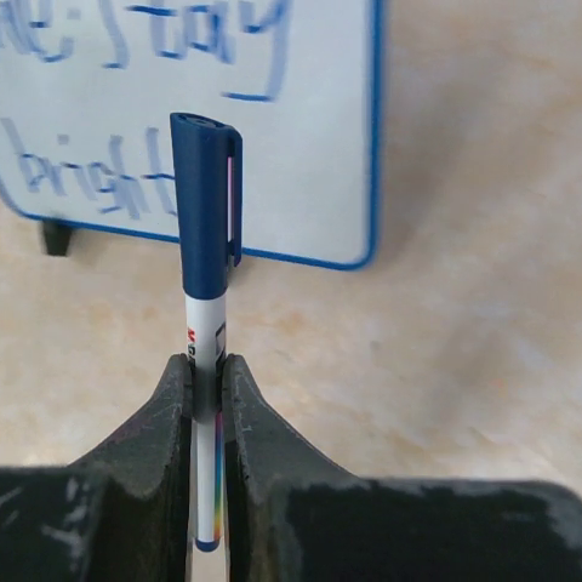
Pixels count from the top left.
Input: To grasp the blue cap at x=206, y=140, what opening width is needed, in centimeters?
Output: Around 1.5 cm
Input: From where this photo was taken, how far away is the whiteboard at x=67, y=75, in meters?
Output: Around 0.312 m
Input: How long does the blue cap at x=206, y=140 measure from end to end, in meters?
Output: Around 0.041 m
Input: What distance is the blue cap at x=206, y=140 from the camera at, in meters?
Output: Around 0.108 m
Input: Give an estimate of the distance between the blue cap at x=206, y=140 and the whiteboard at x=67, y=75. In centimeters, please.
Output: Around 24.4 cm
